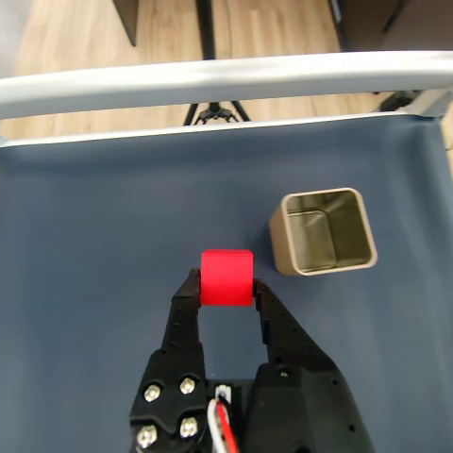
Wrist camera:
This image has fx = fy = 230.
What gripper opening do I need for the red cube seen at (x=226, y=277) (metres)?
0.032
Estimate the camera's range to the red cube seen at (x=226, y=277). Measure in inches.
5.5
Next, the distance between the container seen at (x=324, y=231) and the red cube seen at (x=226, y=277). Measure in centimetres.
19.0
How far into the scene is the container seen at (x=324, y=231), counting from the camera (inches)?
11.3
